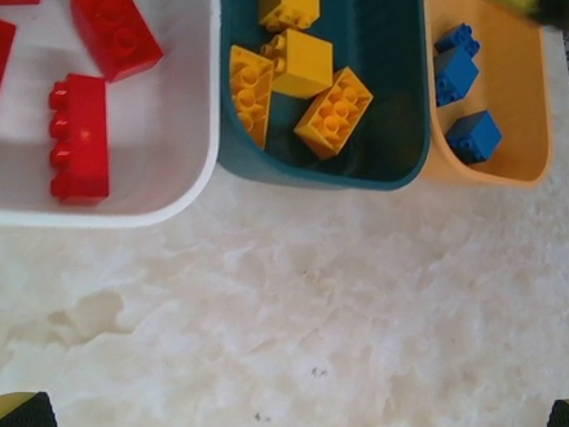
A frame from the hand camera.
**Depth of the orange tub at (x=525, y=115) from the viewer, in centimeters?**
47.2

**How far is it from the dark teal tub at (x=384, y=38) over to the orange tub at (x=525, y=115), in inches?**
6.8

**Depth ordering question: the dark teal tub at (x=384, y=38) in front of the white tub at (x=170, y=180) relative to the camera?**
no

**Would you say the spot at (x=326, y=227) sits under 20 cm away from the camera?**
no

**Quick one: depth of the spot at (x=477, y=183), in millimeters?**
413

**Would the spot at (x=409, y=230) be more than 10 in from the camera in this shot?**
yes

